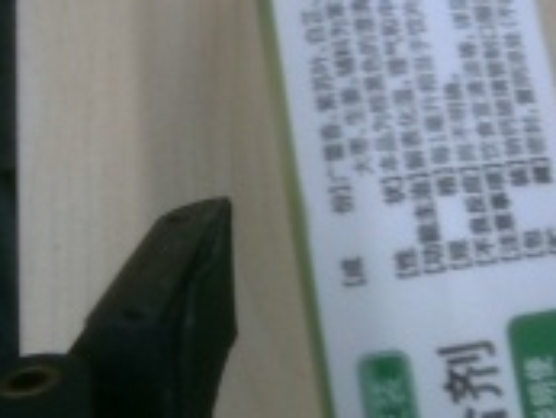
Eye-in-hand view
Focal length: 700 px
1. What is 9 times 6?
54
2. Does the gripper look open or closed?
The gripper looks open, though only one dark finger is clearly in view.
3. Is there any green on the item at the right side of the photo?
Yes, there is
4. Camera-to-spot at (x=438, y=165) range?
~8.1 cm
5. depth from camera for the box @ (x=412, y=139)
~8.1 cm
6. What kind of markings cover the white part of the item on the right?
Printed Chinese characters
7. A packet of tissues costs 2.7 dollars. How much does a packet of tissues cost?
2.7 dollars
